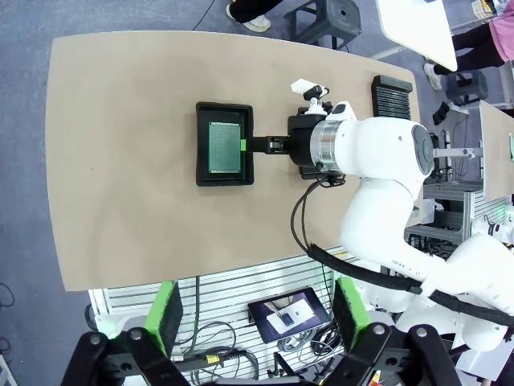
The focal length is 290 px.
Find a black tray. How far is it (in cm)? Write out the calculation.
Location: (220, 168)
Endpoints: (224, 104), (224, 185)
Apparent size = 185 - 104 = 81 px
Real size ≈ 19.0 cm
Distance = focal length × real size / apparent size = 290 × 19.0 / 81 = 68.0 cm
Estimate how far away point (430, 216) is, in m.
2.02
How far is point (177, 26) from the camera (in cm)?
139.2
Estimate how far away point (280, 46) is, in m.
0.72
